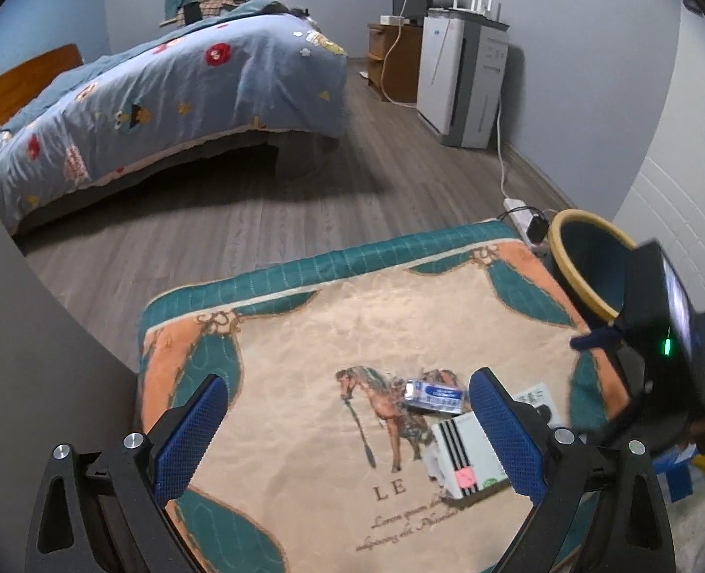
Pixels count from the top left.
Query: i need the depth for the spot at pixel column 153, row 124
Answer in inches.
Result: 25.7 in
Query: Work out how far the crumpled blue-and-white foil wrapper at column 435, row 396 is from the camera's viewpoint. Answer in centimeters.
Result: 25.2 cm
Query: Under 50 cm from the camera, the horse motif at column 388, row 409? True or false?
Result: true
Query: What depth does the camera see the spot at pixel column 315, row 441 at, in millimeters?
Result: 235 mm
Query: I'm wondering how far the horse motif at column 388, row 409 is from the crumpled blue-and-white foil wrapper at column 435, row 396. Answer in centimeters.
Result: 4.4 cm
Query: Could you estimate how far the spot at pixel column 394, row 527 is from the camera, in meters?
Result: 0.185 m
